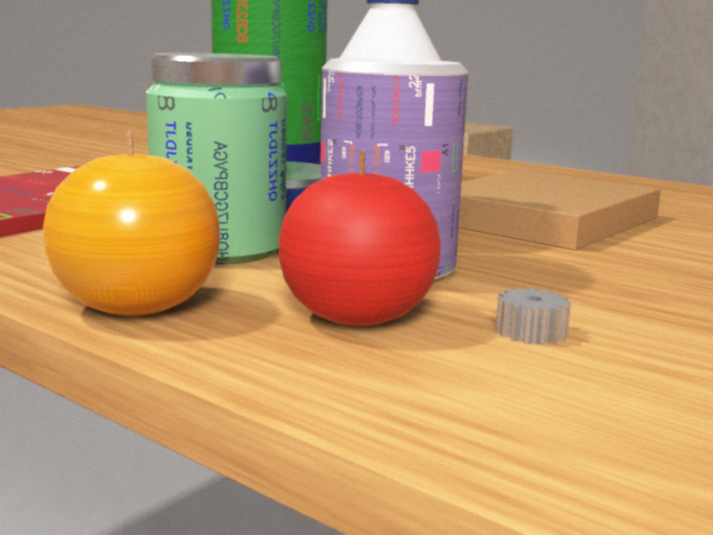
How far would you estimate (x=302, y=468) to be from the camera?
0.278 m

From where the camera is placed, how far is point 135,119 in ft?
3.755

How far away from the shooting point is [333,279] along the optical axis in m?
0.346

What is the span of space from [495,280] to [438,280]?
0.031m

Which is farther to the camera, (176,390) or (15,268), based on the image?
(15,268)

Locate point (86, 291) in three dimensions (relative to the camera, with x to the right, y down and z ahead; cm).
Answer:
(-11.2, 1.0, 35.7)

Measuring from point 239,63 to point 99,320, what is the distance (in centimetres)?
15.2

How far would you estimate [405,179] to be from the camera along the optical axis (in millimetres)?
417

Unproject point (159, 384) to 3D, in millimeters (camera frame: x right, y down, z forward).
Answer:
(-73, 43, 319)

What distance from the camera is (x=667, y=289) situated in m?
0.446

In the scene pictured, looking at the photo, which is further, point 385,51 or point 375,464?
point 385,51

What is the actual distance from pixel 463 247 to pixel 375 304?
0.179 meters

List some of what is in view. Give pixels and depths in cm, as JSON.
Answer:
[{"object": "gear", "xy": [533, 316], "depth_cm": 35.9}, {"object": "box", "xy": [553, 208], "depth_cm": 53.3}, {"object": "jar", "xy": [225, 140], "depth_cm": 44.4}]

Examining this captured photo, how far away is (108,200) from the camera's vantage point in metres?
0.346

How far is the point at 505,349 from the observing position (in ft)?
1.161

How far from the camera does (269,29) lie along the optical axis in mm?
621

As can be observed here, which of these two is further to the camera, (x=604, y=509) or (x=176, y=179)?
(x=176, y=179)

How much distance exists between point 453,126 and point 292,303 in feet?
0.385
